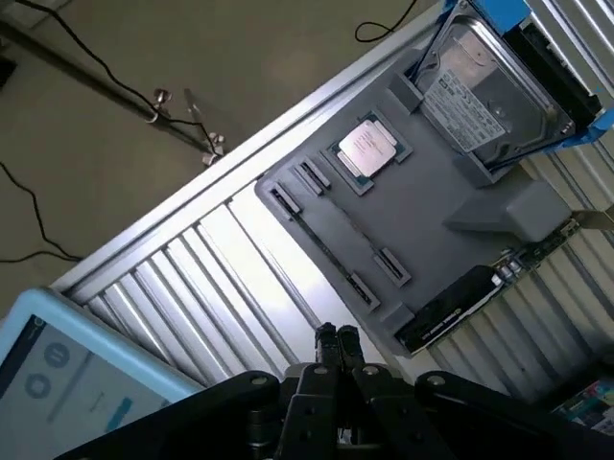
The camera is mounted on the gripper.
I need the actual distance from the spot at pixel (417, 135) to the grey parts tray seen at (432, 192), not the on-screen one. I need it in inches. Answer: Best guess: 2.1 inches.
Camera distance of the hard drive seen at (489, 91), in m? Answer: It's about 0.237 metres away.
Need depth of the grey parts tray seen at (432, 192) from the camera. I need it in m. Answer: About 0.349 metres from the camera.
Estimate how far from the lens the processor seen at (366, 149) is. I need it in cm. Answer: The processor seen at (366, 149) sits about 33.9 centimetres away.
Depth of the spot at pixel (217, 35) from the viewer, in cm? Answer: Looks like 121.8 centimetres.
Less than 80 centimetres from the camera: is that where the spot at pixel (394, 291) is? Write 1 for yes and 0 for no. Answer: 1
